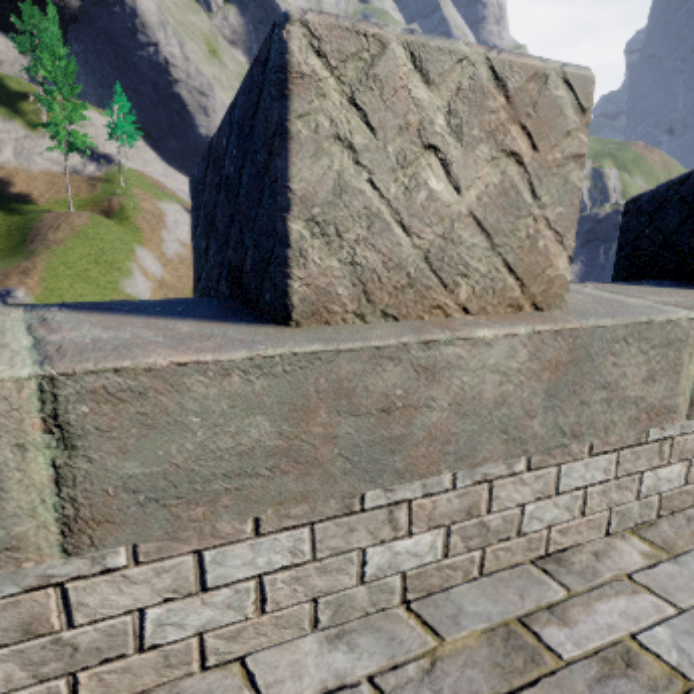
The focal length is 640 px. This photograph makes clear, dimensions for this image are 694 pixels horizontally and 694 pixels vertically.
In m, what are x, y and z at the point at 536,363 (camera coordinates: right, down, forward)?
(0.74, 0.06, 2.43)

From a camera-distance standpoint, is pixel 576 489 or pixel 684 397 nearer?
pixel 576 489

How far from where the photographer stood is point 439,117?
7.60 feet

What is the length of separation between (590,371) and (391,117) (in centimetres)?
127

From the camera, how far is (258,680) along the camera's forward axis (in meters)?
2.04

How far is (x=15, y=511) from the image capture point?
174 centimetres

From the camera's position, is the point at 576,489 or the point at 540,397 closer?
the point at 540,397

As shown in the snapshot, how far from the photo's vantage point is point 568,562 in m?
2.68

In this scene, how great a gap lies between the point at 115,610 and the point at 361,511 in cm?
81

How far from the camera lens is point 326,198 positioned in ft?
7.24

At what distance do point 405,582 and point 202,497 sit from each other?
2.99 ft

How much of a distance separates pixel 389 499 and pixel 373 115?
132cm

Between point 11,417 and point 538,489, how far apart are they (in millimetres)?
1924

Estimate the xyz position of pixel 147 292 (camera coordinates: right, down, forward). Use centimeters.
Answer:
(-1647, -443, 5753)

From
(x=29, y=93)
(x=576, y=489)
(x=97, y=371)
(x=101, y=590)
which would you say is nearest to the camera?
(x=97, y=371)

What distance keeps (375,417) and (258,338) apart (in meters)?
0.46

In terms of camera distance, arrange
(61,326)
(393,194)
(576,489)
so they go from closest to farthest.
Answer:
1. (61,326)
2. (393,194)
3. (576,489)

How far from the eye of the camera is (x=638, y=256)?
4371mm

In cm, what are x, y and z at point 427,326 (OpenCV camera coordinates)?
(31, -7, 236)

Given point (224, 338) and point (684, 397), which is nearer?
point (224, 338)

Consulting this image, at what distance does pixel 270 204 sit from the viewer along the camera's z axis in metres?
2.24

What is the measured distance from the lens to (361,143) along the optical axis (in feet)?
7.26

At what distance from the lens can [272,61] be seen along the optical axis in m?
2.11
